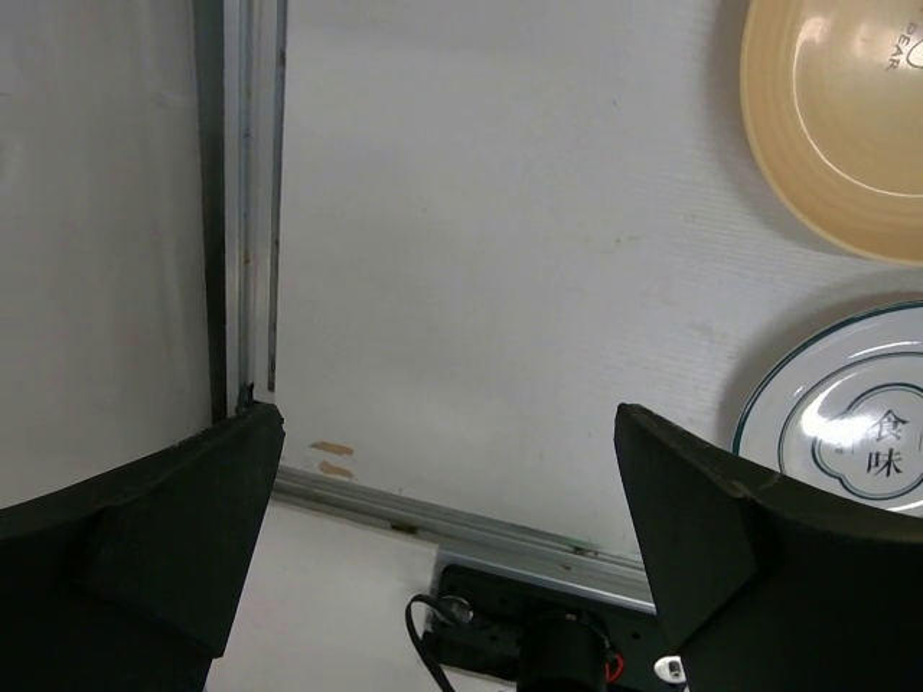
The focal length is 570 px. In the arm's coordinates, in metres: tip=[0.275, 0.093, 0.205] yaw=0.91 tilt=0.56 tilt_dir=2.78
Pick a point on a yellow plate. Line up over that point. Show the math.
Yellow plate: pixel (831, 68)
Where the gripper would land: (515, 265)
Offset right in the image ≈ 0.146 m
Offset up in the image ≈ 0.100 m
Image right, in the arm's axes = (cos(yaw), sin(yaw)) = (cos(0.91), sin(0.91)) = (0.614, 0.790)
Image up, in the arm's axes = (-sin(yaw), cos(yaw)) = (-0.790, 0.614)
Move = offset right * image right + offset up * image up = 0.146 * (0.614, 0.790) + 0.100 * (-0.790, 0.614) = (0.011, 0.177) m
Target = tip + move = (0.275, 0.093) + (0.011, 0.177) = (0.286, 0.270) m
Length of the move = sqrt(0.011^2 + 0.177^2) = 0.177 m
Lined up already (within 0.02 m)? 0.177 >= 0.02, so no
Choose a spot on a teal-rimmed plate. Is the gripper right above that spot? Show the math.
Teal-rimmed plate: pixel (831, 418)
Where the gripper would land: (515, 265)
Offset right in the image ≈ 0.189 m
Offset up in the image ≈ -0.085 m
Image right, in the arm's axes = (cos(yaw), sin(yaw)) = (cos(0.91), sin(0.91)) = (0.614, 0.790)
Image up, in the arm's axes = (-sin(yaw), cos(yaw)) = (-0.790, 0.614)
Move = offset right * image right + offset up * image up = 0.189 * (0.614, 0.790) + (-0.085) * (-0.790, 0.614) = (0.183, 0.097) m
Target = tip + move = (0.275, 0.093) + (0.183, 0.097) = (0.458, 0.190) m
Length of the move = sqrt(0.183^2 + 0.097^2) = 0.207 m
Lined up (within 0.02 m)? 0.207 >= 0.02, so no
